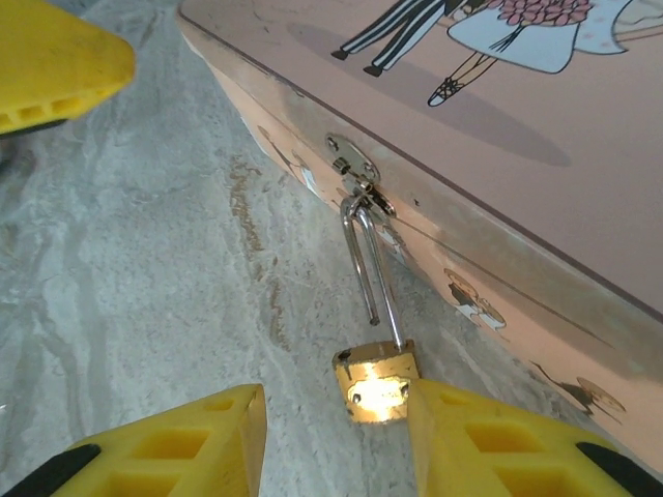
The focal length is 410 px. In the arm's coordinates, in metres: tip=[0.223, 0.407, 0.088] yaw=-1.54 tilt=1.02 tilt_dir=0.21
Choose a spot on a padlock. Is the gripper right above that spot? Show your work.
Padlock: at (376, 383)
Going straight down, the gripper lands at: (389, 436)
Error right in the image ≈ 0.000 m
Error up in the image ≈ 0.014 m
Image right, in the arm's axes = (cos(yaw), sin(yaw)) = (cos(-1.54), sin(-1.54)) = (0.031, -1.000)
Image up, in the arm's axes = (-sin(yaw), cos(yaw)) = (1.000, 0.031)
Move = error right * image right + error up * image up = 0.000 * (0.031, -1.000) + 0.014 * (1.000, 0.031) = (0.014, 0.000) m
Target = tip + move = (0.223, 0.407) + (0.014, 0.000) = (0.237, 0.407) m
Length of the move = sqrt(0.014^2 + 0.000^2) = 0.014 m
Lined up (within 0.02 m)? 0.014 < 0.02, so yes
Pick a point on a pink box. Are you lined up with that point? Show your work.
Pink box: at (539, 155)
Going straight down, the gripper lands at: (389, 436)
Error right in the image ≈ 0.053 m
Error up in the image ≈ 0.045 m
Image right, in the arm's axes = (cos(yaw), sin(yaw)) = (cos(-1.54), sin(-1.54)) = (0.031, -1.000)
Image up, in the arm's axes = (-sin(yaw), cos(yaw)) = (1.000, 0.031)
Move = error right * image right + error up * image up = 0.053 * (0.031, -1.000) + 0.045 * (1.000, 0.031) = (0.047, -0.052) m
Target = tip + move = (0.223, 0.407) + (0.047, -0.052) = (0.270, 0.355) m
Length of the move = sqrt(0.047^2 + (-0.052)^2) = 0.070 m
Lined up (within 0.02 m)? 0.070 >= 0.02, so no
